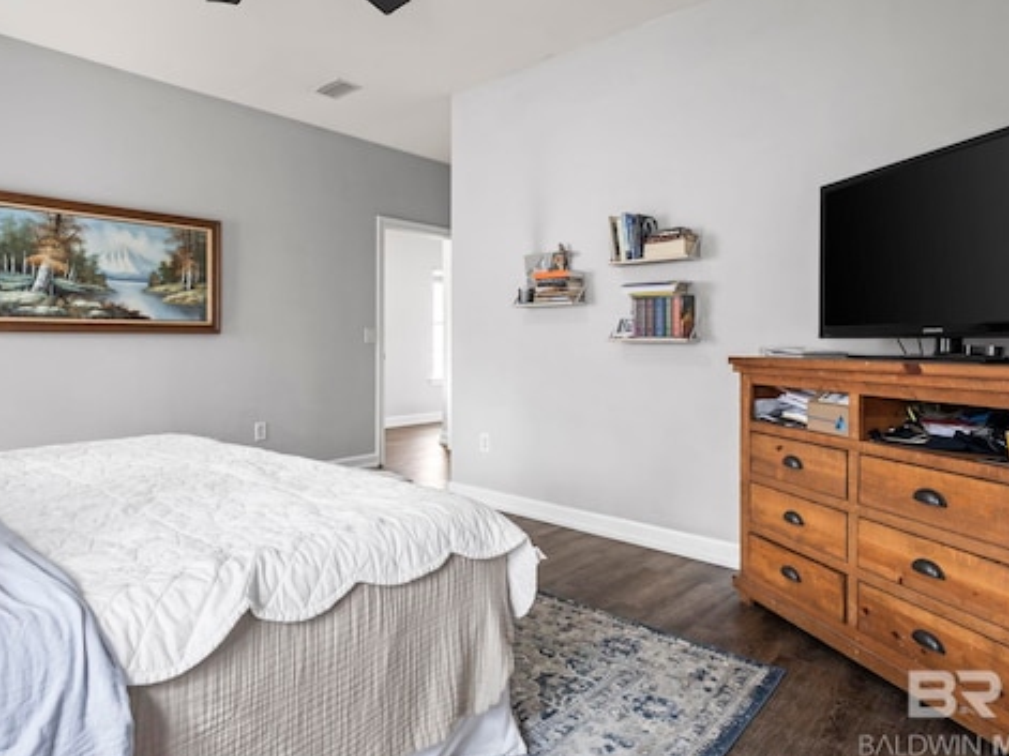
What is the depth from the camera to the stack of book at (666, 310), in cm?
315.4
